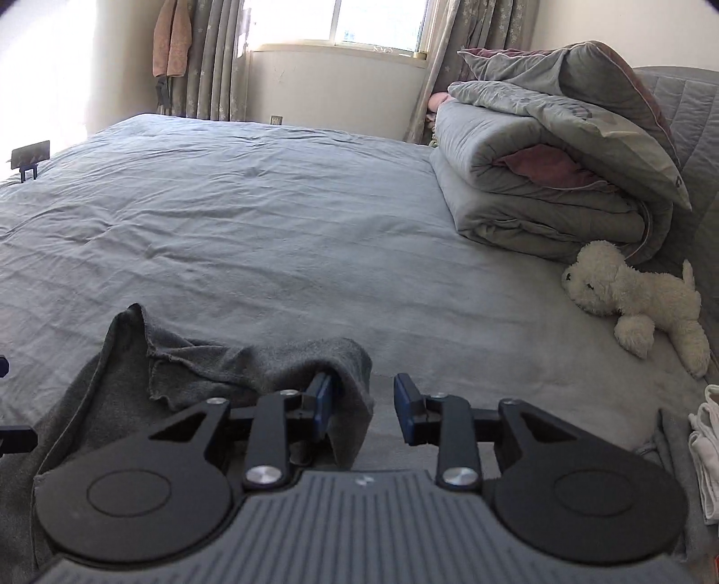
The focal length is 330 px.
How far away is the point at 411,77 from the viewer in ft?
6.220

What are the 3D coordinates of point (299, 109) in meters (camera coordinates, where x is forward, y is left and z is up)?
(2.119, 0.459, 1.367)

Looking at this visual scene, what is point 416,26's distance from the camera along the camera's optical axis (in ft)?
5.878

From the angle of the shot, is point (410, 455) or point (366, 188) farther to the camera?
point (366, 188)

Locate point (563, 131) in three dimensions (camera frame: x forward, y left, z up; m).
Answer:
(0.411, -0.318, 0.264)

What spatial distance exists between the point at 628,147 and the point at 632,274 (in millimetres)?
208

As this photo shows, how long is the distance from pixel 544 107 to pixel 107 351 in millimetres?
671

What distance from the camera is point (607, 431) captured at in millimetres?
268

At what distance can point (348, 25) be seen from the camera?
5.931 feet

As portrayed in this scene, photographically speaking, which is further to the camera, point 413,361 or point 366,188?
point 366,188

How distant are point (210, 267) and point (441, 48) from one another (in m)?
2.088

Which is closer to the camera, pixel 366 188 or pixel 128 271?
pixel 128 271

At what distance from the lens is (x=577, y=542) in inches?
1.35

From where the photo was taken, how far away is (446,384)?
0.305 m

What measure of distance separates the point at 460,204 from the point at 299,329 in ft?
1.380

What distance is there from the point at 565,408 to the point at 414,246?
0.325 m

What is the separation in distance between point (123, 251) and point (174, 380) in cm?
32.2

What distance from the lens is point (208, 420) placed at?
0.076 meters

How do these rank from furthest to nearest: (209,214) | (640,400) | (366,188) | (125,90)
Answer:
(125,90), (366,188), (209,214), (640,400)

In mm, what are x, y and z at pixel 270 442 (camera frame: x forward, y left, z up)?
(69, 21, -33)

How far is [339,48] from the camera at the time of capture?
6.014ft

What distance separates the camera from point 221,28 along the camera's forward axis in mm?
1606

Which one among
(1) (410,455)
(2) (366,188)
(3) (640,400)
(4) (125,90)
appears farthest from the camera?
(4) (125,90)
